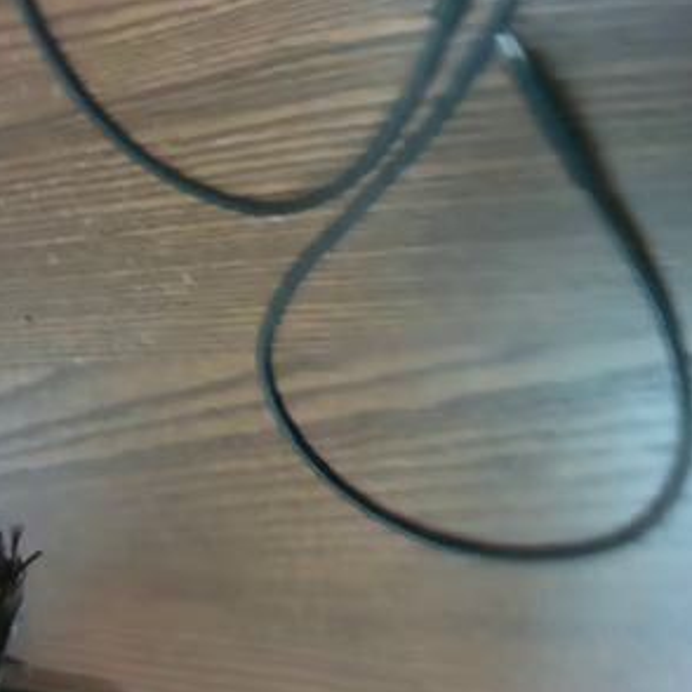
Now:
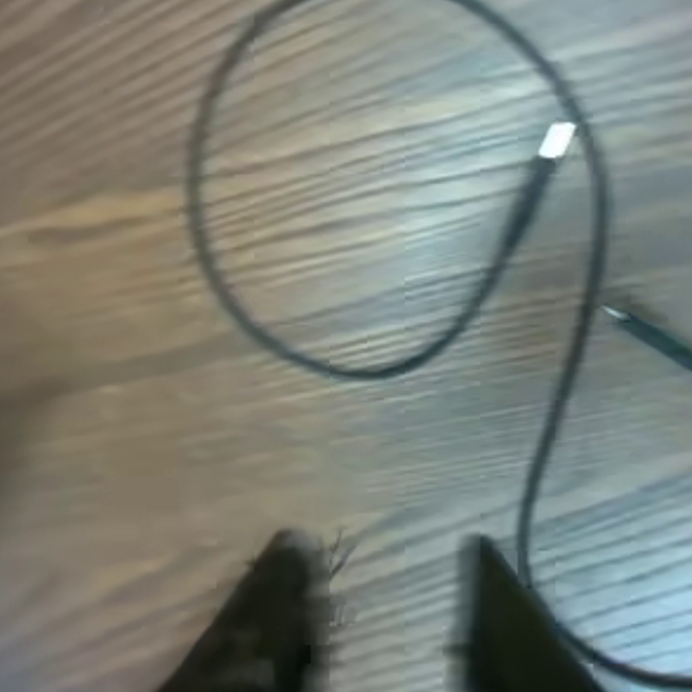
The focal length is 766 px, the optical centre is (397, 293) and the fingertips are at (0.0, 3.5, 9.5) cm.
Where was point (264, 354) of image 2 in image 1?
[106, 143]
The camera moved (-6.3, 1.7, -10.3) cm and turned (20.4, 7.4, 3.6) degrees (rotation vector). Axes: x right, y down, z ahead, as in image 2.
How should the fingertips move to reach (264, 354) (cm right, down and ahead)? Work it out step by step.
In image 1: (106, 143)
Lens distortion: small
With the camera's turn undone = (106, 143) rotated by (-20.4, -7.4, -3.6) degrees = (-15, 441)
Parallax in x = -15 − 264 = -279 px
Pixels from centre = -15 − 397 = -412 px
Depth = (focal length × move right − pixels from centre × move ahead) ÷ parallax = (766 × (-6.3) − (-412) × (-10.3)) ÷ (-279) = (-4825.8 − 4243.6) ÷ (-279) = -9069.4 ÷ (-279) = 32.5 cm
Right of the camera = (x − centre x) × depth ÷ focal length = (264 − 397) × 32.5 ÷ 766 = -5.6 cm
Down from the camera = (y − centre y) × depth ÷ focal length = (354 − 293) × 32.5 ÷ 766 = 2.6 cm
Offset = (right, down, depth) − fingertips = (-5.6, 2.6, 32.5) − (0.0, 3.5, 9.5) = (-5.6, -0.9, 23.0) cm
Is that point where the fingertips would close? no
